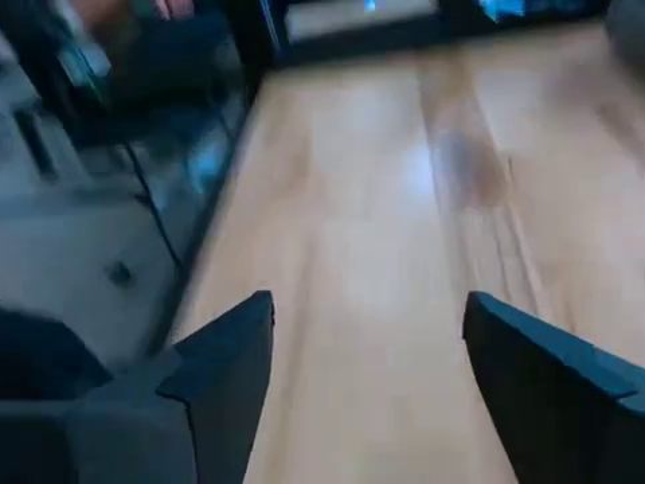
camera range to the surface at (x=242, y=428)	8.1 cm
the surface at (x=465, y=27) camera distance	41.1 cm
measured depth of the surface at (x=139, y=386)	6.2 cm
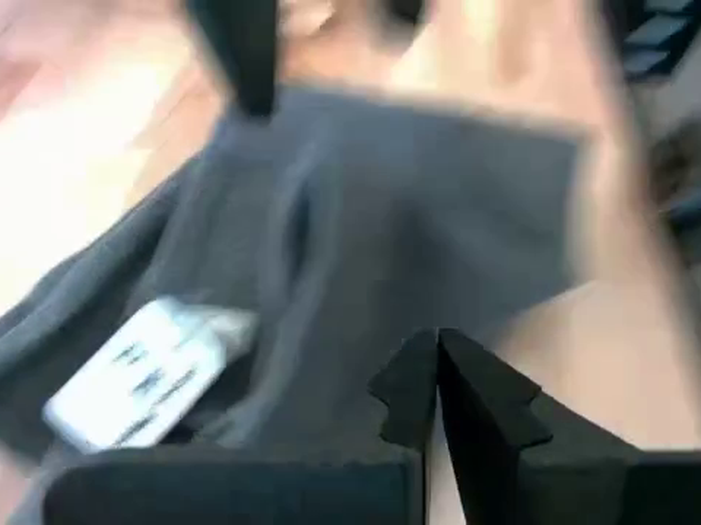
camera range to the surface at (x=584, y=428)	6.0 cm
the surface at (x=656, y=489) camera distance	3.3 cm
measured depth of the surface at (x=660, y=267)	25.6 cm
